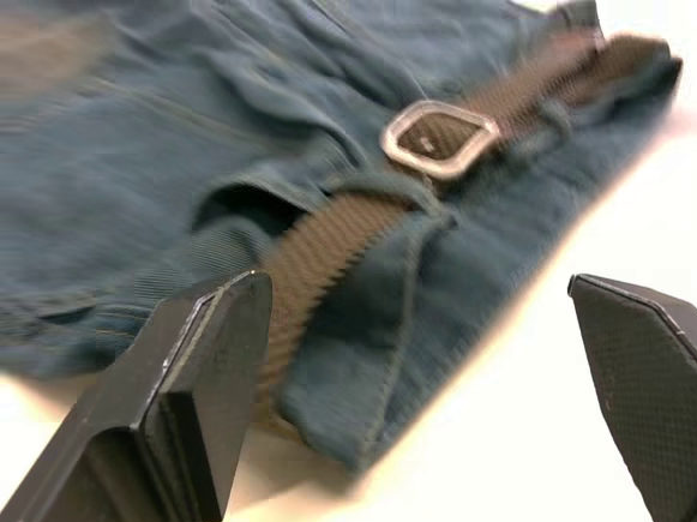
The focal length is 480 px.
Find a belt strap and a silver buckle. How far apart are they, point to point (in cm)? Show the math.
Belt strap: at (436, 141), depth ≈ 23.9 cm
Silver buckle: at (449, 168), depth ≈ 22.5 cm
Difference across the image ≈ 1.8 cm
Depth difference = 23.9 - 22.5 = 1.4 cm
Total distance = sqrt(difference across the image^2 + depth difference^2) = sqrt(1.8^2 + 1.4^2) = 2.3 cm
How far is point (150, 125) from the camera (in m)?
0.275
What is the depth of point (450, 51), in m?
0.353
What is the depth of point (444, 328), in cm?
18.0
